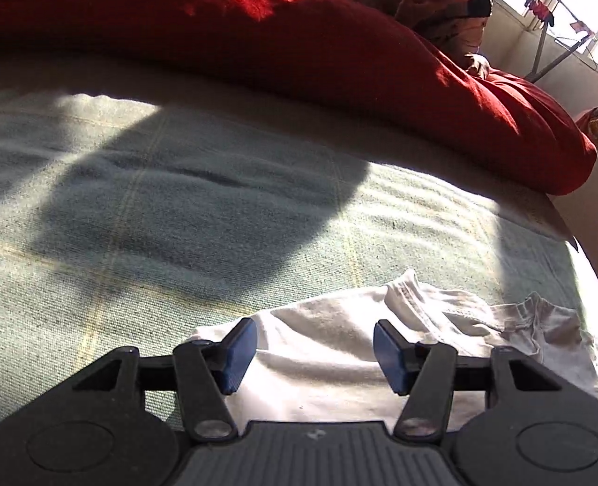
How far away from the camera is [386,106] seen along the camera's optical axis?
0.441m

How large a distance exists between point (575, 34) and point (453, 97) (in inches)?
77.06

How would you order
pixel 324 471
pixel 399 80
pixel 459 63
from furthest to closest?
pixel 459 63 > pixel 399 80 > pixel 324 471

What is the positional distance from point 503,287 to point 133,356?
0.323 metres

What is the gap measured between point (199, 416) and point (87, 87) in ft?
1.140

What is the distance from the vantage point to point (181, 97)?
1.041 feet

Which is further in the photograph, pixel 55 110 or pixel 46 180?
pixel 55 110

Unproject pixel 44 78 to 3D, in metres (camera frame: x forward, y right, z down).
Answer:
(0.265, -0.271, -0.172)

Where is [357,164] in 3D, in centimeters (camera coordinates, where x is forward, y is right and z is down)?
(34.5, 5.9, -8.0)

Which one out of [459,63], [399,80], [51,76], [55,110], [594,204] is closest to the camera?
[55,110]

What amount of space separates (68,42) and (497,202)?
0.616 metres

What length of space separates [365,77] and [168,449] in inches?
17.70

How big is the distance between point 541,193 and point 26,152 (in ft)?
2.754

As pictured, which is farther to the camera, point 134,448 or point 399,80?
point 399,80

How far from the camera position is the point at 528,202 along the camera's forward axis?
1.722 feet

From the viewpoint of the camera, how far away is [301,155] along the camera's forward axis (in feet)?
1.041

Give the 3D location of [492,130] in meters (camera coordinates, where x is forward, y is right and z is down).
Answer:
(0.486, 0.313, -0.186)

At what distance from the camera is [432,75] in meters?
0.421

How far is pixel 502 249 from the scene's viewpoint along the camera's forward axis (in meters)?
0.359

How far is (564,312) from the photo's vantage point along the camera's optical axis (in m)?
0.297

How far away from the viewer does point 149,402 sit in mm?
131

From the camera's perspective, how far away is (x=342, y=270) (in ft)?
0.776

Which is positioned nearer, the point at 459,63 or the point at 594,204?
the point at 459,63
